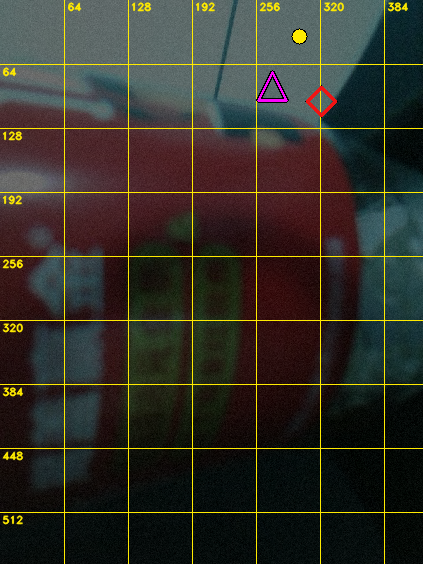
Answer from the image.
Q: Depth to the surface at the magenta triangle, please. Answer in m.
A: about 0.418 m
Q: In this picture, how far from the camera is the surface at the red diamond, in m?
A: about 0.434 m
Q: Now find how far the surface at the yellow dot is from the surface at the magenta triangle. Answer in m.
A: about 0.046 m
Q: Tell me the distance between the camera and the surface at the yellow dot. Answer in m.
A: about 0.398 m
